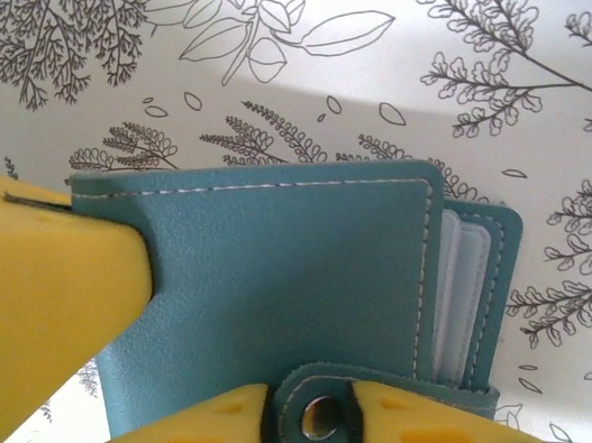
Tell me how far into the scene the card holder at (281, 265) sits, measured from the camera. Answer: 3.3 inches
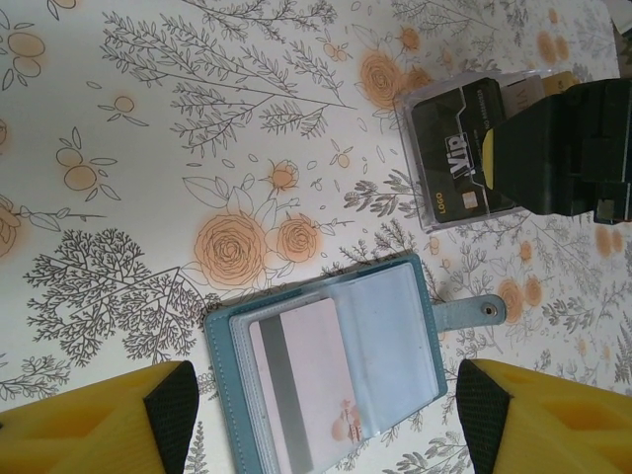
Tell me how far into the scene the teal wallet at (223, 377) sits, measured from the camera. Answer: 7.6 inches
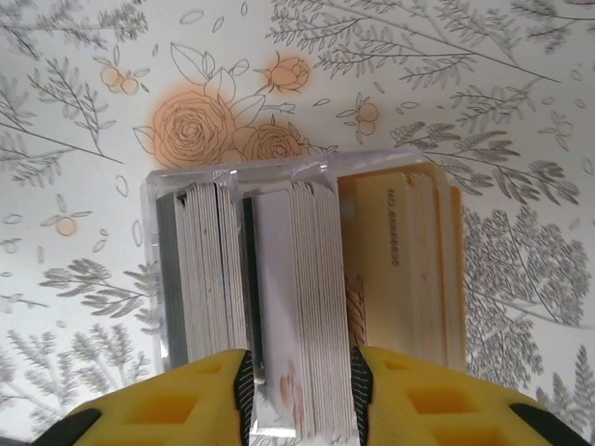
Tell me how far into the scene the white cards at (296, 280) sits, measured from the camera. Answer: 5.0 inches
